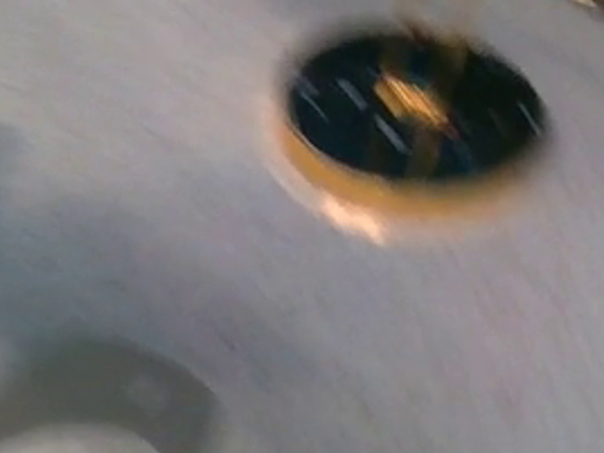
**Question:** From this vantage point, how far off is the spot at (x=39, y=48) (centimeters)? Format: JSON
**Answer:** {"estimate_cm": 56.1}

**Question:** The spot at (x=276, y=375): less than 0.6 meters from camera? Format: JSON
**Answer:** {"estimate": true}

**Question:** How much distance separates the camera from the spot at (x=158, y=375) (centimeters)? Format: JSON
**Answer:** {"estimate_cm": 39.8}

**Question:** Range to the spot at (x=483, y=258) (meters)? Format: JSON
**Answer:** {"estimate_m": 0.465}

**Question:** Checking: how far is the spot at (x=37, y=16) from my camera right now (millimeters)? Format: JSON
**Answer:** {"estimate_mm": 584}

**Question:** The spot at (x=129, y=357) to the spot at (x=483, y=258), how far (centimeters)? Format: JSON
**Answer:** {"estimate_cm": 19.0}

